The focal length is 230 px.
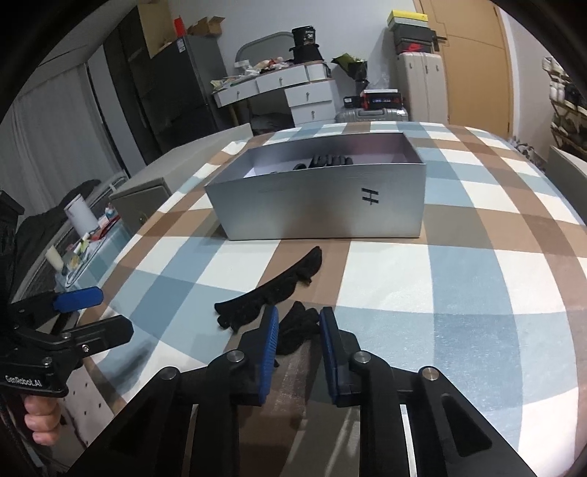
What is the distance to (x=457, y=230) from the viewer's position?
163 mm

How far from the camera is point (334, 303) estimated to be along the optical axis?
0.144 metres

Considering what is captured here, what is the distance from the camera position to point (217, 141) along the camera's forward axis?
0.501 m

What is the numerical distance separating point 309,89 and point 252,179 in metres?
1.618

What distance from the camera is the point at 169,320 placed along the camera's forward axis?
0.534ft

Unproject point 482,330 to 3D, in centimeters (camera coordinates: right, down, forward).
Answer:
(11.2, 4.7, 9.9)

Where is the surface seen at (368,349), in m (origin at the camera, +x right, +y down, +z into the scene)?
(0.038, 0.054, 0.116)

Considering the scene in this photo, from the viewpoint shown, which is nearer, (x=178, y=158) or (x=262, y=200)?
(x=262, y=200)

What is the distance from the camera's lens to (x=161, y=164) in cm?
52.2

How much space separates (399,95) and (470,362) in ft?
4.777

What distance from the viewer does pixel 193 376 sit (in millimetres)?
70

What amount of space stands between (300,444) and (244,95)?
1970mm

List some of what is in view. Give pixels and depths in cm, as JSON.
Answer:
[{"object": "long curved black hair clip", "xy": [271, 289], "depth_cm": 15.5}, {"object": "silver box", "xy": [323, 205], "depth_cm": 17.0}]

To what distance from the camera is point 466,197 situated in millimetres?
192

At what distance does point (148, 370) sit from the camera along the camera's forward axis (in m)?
0.128

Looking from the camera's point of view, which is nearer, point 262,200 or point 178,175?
point 262,200

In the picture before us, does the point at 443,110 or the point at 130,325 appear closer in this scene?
the point at 130,325

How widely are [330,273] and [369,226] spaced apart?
0.050 m
